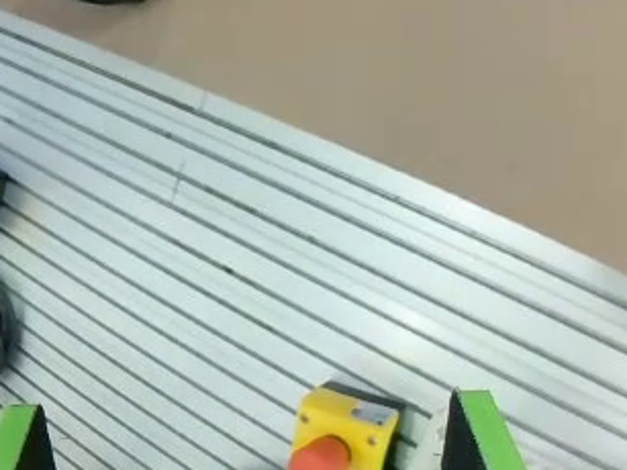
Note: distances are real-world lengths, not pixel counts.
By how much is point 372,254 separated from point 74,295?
334 millimetres

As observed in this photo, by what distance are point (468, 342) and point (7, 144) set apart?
522mm

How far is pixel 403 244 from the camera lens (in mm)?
580

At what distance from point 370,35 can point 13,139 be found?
0.484 meters

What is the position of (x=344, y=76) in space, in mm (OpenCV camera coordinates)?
(19, -93, 432)

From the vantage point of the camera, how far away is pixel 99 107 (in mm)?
689

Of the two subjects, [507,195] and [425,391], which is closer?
[507,195]

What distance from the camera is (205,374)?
0.684 m

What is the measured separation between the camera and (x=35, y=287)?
76.5 centimetres

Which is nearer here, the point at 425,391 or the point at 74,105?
the point at 425,391

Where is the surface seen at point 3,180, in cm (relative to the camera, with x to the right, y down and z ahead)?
(-33.7, -5.8, 75.8)

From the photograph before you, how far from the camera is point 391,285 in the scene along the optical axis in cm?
59.0

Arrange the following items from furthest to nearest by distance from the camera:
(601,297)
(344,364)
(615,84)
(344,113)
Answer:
(344,364)
(601,297)
(344,113)
(615,84)

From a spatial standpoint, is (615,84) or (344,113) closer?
(615,84)

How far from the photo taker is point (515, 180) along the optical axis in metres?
0.400

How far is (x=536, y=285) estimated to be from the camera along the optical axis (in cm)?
54.0

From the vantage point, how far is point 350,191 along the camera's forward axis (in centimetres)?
59.3

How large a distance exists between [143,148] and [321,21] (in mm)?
294

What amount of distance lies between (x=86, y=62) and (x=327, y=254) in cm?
30.6

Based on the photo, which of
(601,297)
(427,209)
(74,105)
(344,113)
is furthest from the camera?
(74,105)

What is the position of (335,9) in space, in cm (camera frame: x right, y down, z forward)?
(1.5, -13.4, 42.7)

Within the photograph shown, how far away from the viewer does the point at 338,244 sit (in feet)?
1.979

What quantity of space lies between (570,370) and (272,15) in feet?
1.109
